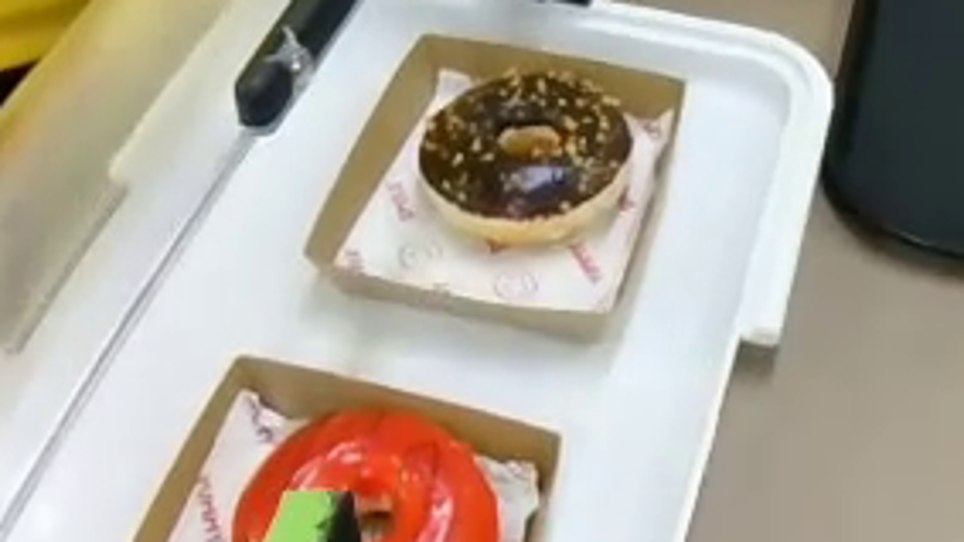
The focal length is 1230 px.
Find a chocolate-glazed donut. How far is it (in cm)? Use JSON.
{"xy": [519, 158], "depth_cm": 51.8}
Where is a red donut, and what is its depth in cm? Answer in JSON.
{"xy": [413, 475], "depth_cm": 40.4}
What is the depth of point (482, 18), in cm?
60.2
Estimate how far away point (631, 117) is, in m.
0.573
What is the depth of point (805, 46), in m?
0.633
